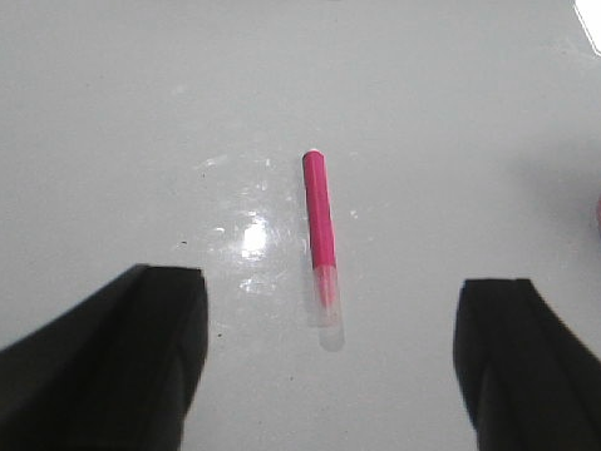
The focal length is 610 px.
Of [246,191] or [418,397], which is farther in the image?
[246,191]

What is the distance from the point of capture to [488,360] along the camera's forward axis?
0.09 m

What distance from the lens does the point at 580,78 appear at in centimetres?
49.0

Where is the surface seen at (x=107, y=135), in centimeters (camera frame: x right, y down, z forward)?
(-14.5, -6.8, 47.0)

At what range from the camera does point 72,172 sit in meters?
0.45

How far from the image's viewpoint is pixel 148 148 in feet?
1.51

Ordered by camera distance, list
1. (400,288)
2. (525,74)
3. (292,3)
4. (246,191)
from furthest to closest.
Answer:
(292,3)
(525,74)
(246,191)
(400,288)

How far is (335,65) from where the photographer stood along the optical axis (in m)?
0.51

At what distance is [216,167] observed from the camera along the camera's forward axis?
0.45 m

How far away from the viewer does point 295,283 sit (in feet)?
1.31

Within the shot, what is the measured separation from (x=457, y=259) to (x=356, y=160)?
10.5 centimetres

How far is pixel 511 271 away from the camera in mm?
400

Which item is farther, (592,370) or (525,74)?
(525,74)

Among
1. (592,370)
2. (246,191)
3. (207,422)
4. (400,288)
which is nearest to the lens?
(592,370)

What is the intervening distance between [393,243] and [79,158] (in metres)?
0.24

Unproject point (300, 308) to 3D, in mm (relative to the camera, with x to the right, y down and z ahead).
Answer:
(0, 52, 391)

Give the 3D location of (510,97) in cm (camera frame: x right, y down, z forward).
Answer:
(16.9, -10.3, 48.2)

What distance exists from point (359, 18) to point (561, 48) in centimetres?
17.7

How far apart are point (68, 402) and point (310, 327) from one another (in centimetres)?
30.7

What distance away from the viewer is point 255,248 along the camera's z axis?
41.4cm

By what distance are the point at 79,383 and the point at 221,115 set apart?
408 mm

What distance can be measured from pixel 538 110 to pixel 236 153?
0.24 m

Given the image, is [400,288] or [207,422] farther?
[400,288]
